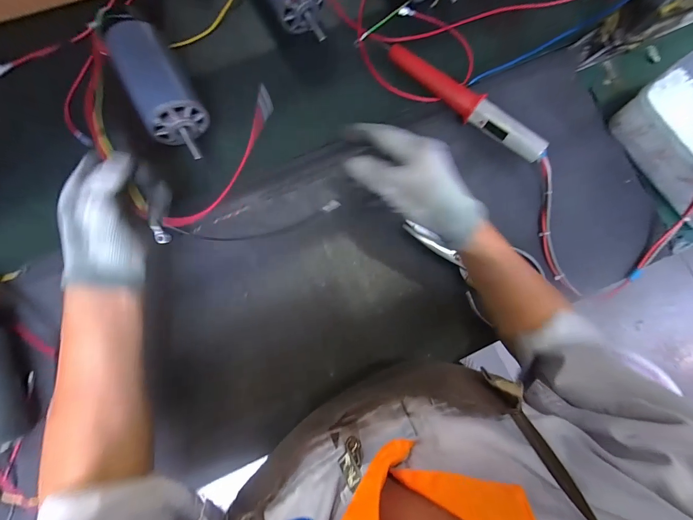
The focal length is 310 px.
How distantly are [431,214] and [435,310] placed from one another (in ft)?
0.57

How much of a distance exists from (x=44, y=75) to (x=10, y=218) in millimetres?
216

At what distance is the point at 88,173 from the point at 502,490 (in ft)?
1.34

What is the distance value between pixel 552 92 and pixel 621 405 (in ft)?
1.69

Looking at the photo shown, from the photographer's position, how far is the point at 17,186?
46.2cm

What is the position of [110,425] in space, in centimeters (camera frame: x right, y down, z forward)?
(-20.7, 14.4, 27.1)

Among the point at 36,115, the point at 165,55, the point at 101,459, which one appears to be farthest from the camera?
the point at 36,115

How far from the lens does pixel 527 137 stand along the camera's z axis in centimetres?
41.5

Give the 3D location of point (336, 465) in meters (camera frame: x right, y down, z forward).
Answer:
(-0.007, 0.143, 0.215)

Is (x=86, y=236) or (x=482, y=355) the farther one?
(x=482, y=355)

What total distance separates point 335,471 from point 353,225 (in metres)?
0.29

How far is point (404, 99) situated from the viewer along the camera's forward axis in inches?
17.85

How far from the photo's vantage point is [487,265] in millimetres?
306

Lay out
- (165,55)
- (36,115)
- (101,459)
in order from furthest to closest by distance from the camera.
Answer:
1. (36,115)
2. (165,55)
3. (101,459)

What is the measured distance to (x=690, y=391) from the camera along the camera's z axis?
4.543 feet

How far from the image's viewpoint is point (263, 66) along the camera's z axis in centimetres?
43.6

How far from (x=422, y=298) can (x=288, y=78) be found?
0.36 meters

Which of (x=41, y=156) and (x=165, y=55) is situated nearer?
(x=165, y=55)

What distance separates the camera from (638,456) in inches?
6.56

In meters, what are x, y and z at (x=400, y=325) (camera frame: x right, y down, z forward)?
(0.073, 0.087, 0.414)

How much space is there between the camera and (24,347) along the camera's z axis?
1.305 feet

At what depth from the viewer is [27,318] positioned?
15.95 inches
